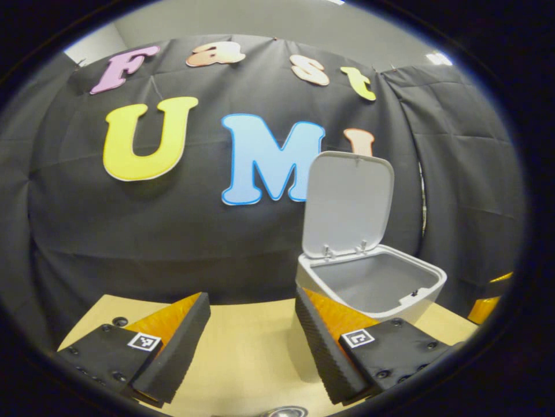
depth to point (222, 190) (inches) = 21.3
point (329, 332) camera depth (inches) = 3.0
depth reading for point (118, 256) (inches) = 16.7
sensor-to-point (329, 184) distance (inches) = 11.9
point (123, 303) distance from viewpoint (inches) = 15.3
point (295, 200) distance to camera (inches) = 24.9
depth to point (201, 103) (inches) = 19.4
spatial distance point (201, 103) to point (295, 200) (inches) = 19.6
